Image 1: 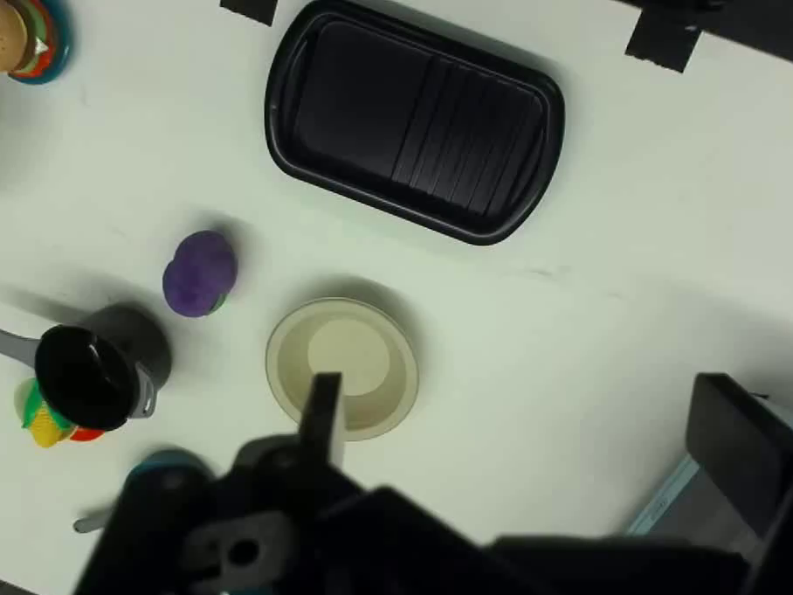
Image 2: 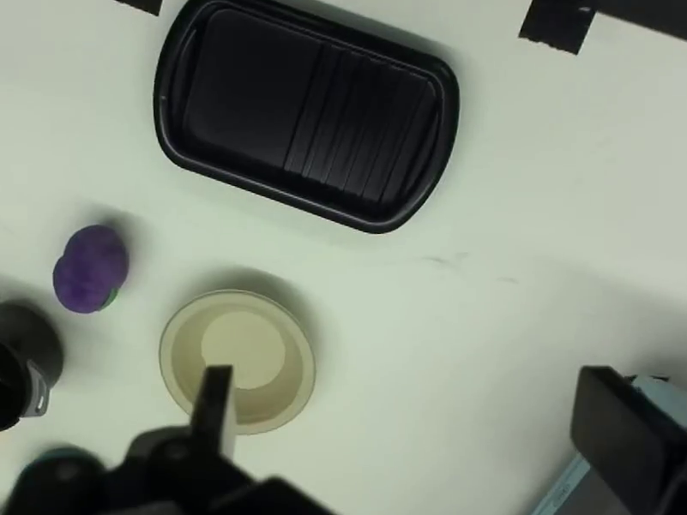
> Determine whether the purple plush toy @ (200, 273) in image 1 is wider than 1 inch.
yes
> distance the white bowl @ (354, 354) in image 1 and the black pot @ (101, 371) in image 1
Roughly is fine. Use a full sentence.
The direct distance between the white bowl @ (354, 354) in image 1 and the black pot @ (101, 371) in image 1 works out to 10 inches.
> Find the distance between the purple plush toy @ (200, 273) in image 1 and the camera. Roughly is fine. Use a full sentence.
From where the picture was taken, the purple plush toy @ (200, 273) in image 1 is about 23 inches away.
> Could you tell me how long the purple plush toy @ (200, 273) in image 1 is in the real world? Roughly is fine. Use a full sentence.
At its longest, the purple plush toy @ (200, 273) in image 1 measures roughly 4 inches.
